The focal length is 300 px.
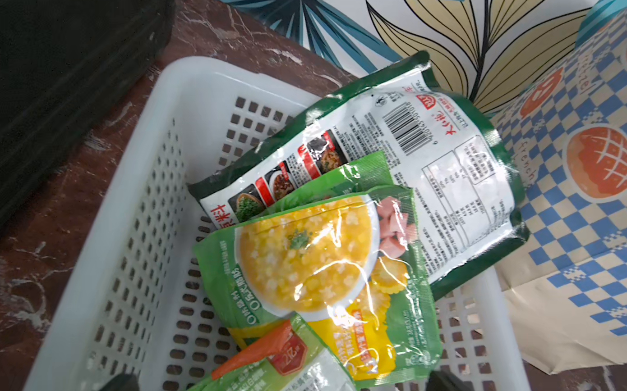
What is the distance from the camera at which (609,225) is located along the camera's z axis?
24.8 cm

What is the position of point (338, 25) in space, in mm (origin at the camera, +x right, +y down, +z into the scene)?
(34, -242, 485)

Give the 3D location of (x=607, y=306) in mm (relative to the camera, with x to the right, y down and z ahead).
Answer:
(238, 86, 270)

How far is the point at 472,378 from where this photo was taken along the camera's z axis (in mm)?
219

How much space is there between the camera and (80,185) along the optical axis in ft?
0.753

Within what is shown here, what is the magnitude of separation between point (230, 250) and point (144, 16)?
20.3 cm

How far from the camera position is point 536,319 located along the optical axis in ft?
0.995

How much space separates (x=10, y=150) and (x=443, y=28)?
0.523 m

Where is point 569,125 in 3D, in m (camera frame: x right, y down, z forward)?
(0.206, -0.052, 0.273)

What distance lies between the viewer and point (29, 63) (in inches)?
6.06

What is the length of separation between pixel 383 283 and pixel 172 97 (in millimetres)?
178

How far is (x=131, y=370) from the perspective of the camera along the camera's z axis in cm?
15.9

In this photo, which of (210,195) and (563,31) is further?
(563,31)

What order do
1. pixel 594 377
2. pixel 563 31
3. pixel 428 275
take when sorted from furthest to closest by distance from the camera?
1. pixel 563 31
2. pixel 594 377
3. pixel 428 275

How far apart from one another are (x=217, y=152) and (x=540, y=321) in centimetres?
33.2

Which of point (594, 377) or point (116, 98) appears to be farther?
point (594, 377)

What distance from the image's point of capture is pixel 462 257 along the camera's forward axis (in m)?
0.243

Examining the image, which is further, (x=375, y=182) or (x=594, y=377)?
(x=594, y=377)

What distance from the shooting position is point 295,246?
203 mm

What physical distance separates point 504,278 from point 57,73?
0.391 m

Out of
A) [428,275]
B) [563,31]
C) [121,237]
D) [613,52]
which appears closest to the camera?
[121,237]

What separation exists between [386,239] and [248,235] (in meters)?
0.095

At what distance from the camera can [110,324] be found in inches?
5.12
